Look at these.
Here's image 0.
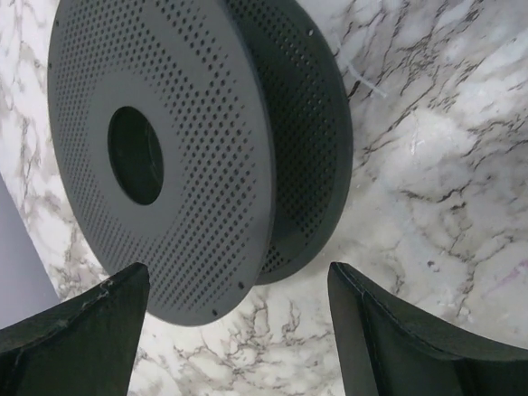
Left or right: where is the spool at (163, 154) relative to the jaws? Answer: Left.
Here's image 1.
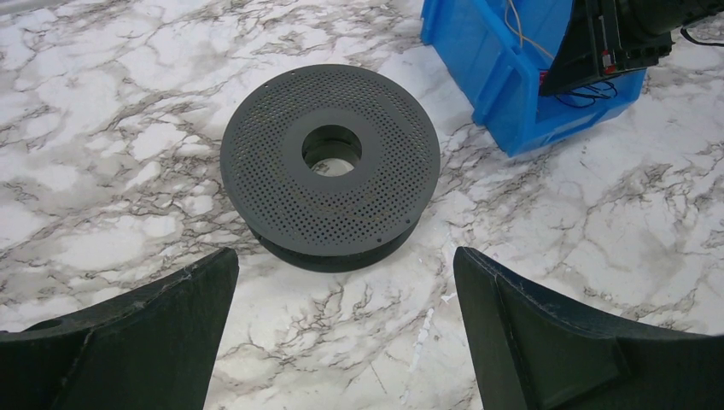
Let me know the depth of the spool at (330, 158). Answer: 0.407m.
